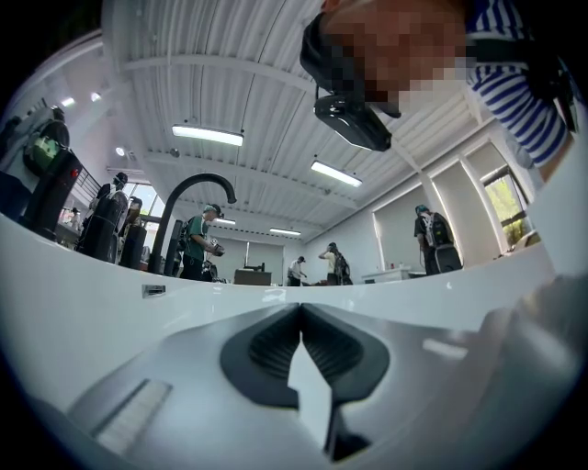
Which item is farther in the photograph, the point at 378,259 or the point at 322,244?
the point at 322,244

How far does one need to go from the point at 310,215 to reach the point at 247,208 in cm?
217.3

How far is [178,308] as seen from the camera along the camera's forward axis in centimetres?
33.9

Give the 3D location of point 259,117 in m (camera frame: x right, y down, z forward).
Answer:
(-0.604, -1.863, 1.799)

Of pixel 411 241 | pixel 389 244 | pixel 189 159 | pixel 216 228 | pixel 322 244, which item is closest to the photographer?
pixel 189 159

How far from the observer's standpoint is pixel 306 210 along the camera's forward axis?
178.11 inches

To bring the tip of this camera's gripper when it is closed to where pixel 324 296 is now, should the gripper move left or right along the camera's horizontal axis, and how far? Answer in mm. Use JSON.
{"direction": "right", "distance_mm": 133}

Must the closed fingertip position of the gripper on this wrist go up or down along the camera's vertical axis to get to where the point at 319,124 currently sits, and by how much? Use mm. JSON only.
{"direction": "up", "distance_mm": 1860}

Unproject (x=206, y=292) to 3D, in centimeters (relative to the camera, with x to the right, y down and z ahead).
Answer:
(-47.5, 31.0, 61.5)

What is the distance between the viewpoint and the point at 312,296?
28.76 inches

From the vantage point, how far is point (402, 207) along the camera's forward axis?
2.993 m

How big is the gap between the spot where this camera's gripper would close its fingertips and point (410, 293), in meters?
0.419

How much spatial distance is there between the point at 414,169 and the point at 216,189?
16.072 ft

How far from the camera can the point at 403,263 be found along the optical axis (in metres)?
2.769

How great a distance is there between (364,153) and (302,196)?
1952 mm

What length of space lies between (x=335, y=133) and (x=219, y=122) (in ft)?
6.597

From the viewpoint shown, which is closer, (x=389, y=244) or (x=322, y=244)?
(x=389, y=244)

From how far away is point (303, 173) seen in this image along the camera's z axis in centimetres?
303.1

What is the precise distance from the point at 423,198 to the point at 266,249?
5.264 metres

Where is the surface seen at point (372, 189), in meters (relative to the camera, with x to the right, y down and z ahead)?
(2.088, -1.217, 3.456)

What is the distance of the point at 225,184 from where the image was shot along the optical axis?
33.5 centimetres

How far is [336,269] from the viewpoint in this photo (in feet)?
9.045

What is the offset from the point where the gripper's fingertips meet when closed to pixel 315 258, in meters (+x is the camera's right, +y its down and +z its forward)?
(0.767, 0.999, 5.580)

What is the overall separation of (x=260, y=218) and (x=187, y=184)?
4.479 metres

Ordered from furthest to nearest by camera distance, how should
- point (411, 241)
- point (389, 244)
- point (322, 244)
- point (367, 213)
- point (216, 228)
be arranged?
point (322, 244), point (216, 228), point (367, 213), point (389, 244), point (411, 241)

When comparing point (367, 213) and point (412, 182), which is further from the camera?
point (367, 213)

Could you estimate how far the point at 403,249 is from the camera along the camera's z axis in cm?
284.6
